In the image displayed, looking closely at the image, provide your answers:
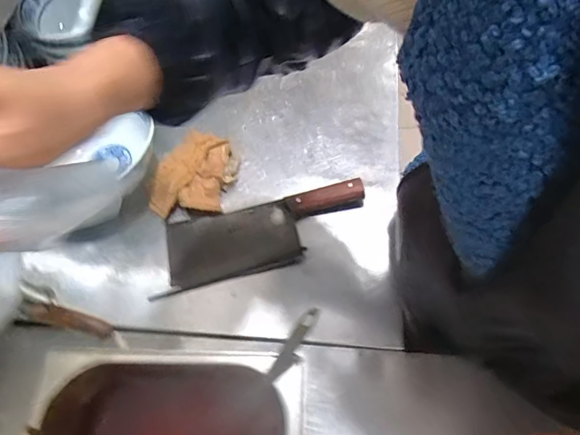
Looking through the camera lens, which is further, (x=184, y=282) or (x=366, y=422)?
(x=184, y=282)

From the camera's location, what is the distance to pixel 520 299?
277 mm

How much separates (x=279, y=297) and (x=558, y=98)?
443mm

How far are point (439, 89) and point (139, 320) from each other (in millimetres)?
493

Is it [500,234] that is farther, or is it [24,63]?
[24,63]

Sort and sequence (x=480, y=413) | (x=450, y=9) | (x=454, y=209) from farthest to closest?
(x=480, y=413) → (x=454, y=209) → (x=450, y=9)

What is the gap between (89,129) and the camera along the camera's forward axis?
8.93 inches

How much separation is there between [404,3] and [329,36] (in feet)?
0.333

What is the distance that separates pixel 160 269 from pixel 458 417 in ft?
1.390

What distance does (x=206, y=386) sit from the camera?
18.32 inches

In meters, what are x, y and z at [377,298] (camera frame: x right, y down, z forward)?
(0.114, 0.106, 0.567)

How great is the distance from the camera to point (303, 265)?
59.2cm

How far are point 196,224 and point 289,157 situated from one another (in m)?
0.177

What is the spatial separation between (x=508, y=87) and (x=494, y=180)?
50 millimetres

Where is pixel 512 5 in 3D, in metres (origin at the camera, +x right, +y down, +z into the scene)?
(0.090, -0.085, 0.174)

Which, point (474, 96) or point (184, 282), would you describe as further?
point (184, 282)

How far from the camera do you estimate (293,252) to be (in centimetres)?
59.3

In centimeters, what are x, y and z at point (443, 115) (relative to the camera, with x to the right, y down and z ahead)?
(8.0, -5.3, 22.4)

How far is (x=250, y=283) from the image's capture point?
0.587 m

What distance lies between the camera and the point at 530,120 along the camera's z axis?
7.62 inches

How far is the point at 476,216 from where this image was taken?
246 millimetres

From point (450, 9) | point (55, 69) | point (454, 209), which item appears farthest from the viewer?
point (454, 209)

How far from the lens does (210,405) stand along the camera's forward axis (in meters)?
0.448
